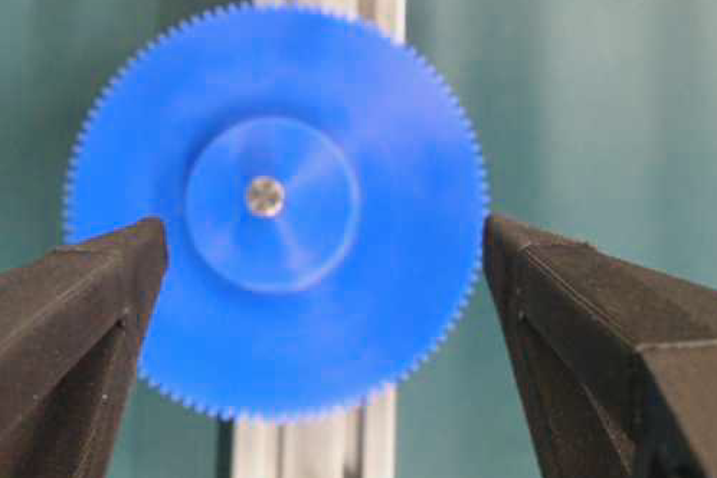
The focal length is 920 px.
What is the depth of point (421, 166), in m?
0.322
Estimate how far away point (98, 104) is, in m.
0.328
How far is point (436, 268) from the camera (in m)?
0.319
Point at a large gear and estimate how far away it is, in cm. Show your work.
Pixel: (301, 151)
Edges: (181, 24), (383, 386)
Size in pixels = √((383 - 181)² + (386 - 24)²) = 415 px
Physical size ≈ 14.8 cm
Distance = focal length · physical size / size in pixels = 920 · 14.8 / 415 = 32.8 cm
